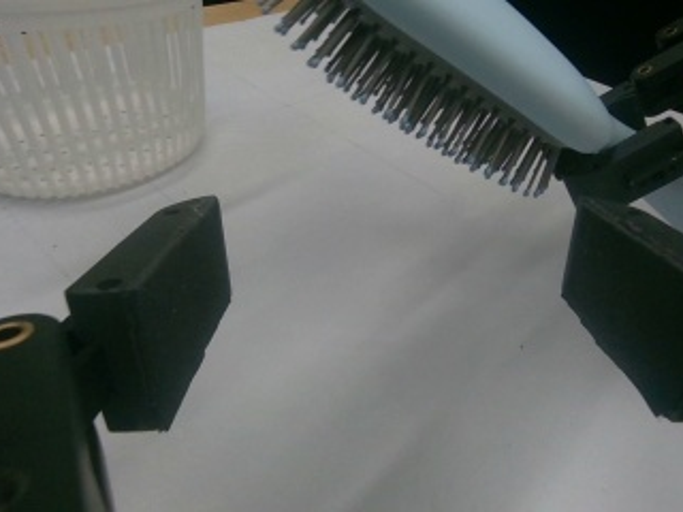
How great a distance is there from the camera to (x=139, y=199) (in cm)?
24.4

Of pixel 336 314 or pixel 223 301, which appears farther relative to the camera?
pixel 336 314

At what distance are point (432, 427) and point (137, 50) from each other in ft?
0.66

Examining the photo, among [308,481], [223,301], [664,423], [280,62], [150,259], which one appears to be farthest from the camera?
[280,62]

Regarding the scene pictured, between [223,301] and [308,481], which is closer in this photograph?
[223,301]

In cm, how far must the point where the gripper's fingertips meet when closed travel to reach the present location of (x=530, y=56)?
6.4

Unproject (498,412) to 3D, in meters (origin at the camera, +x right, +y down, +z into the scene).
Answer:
(0.061, 0.061, 0.176)

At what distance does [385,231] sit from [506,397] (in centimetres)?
10.5

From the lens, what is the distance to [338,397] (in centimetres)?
17.4

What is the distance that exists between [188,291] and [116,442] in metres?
0.10

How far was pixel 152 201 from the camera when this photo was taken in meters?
0.24

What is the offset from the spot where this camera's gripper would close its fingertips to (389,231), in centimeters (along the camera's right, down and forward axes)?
(1.4, -0.9, 13.9)

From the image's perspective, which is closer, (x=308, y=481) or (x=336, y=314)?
(x=308, y=481)

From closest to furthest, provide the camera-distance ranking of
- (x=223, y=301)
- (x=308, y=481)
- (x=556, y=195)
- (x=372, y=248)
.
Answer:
(x=223, y=301) < (x=308, y=481) < (x=372, y=248) < (x=556, y=195)

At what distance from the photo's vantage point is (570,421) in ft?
0.58

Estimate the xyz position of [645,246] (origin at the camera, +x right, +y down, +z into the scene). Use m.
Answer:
(0.054, -0.002, 0.078)

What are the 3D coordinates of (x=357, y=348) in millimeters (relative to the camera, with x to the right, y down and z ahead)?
(7, 38, 191)

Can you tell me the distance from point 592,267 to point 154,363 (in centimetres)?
8.5

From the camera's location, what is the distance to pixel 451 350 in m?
0.19

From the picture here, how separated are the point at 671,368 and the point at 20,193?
0.864ft

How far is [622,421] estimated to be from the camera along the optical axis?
0.584 ft

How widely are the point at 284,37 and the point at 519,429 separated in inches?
15.15

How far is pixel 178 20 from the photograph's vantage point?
21.8cm

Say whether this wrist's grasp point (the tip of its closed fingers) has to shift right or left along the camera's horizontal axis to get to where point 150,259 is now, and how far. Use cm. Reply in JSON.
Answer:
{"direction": "left", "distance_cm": 4.4}

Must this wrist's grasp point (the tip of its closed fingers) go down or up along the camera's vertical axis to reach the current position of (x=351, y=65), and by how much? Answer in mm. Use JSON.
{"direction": "up", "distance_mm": 51}

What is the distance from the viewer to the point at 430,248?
0.24 meters

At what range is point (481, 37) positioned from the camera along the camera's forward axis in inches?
4.60
